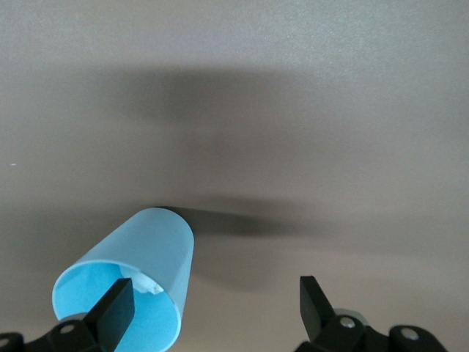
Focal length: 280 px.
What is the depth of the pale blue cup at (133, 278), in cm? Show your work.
Actual size ≈ 7.0 cm
Endpoints: (68, 267), (187, 288)
Apparent size = √((187 - 68)² + (288 - 267)²) = 121 px
Distance = focal length · actual size / apparent size = 280 · 7.0 / 121 = 16.2 cm
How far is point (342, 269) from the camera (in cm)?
23.6
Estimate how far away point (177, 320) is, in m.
0.174
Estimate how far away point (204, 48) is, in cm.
18.4
